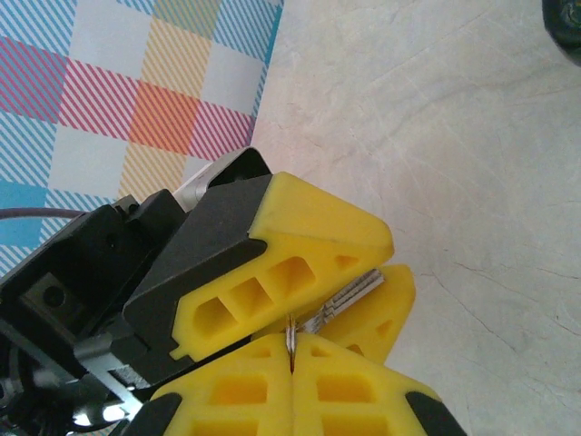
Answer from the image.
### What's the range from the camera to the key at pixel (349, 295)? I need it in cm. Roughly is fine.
11

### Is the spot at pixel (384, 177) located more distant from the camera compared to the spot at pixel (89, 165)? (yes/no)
No

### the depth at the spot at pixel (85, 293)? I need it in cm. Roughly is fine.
11

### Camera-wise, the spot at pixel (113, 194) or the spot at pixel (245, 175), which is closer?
spot at pixel (245, 175)

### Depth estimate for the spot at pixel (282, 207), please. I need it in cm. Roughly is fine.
9

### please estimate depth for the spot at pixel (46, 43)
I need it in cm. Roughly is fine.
45

